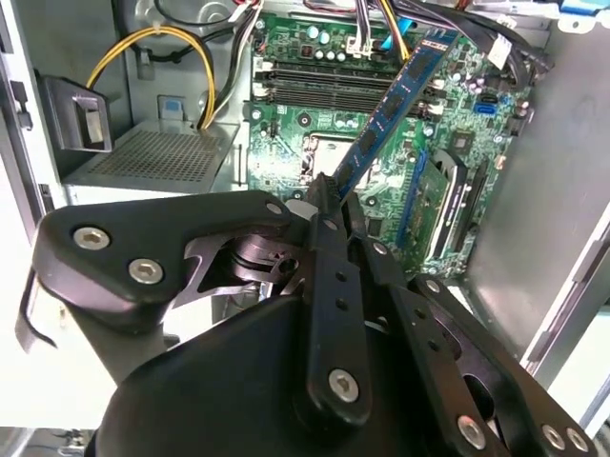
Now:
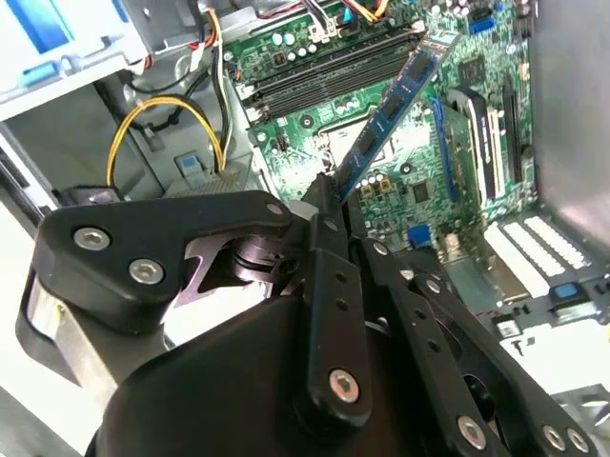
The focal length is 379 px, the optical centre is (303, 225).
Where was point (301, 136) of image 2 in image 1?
[293, 131]
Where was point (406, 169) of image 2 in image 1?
[371, 202]
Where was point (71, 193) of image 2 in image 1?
[54, 83]
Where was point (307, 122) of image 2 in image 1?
[304, 120]
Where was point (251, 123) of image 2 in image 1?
[253, 97]
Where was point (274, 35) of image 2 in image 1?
[312, 28]
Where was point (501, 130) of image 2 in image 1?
[462, 203]
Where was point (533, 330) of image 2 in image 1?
hidden
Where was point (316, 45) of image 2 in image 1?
[346, 56]
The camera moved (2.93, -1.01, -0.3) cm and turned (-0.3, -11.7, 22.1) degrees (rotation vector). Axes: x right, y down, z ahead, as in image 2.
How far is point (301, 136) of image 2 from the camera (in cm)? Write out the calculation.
Match in image 1: (293, 131)
Lens distortion: small
Corrected for the turn = (293, 131) rotated by (0.3, 11.7, -22.1) degrees = (334, 124)
Shift in x = 334 - 301 = 33 px
Pixels from centre = 334 - 303 = 31 px
Depth = (focal length * move right - pixels from centre * move ahead) / shift = (379 * 2.93 - 31 * (-0.3)) / 33 = (1110.47 - (-9.3)) / 33 = 1119.77 / 33 = 33.9 cm
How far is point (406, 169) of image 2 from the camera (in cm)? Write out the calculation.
Match in image 1: (371, 202)
Lens distortion: small
Corrected for the turn = (371, 202) rotated by (0.3, 11.7, -22.1) degrees = (438, 158)
Shift in x = 438 - 406 = 32 px
Pixels from centre = 438 - 303 = 135 px
Depth = (focal length * move right - pixels from centre * move ahead) / shift = (379 * 2.93 - 135 * (-0.3)) / 32 = (1110.47 - (-40.5)) / 32 = 1150.97 / 32 = 36.0 cm
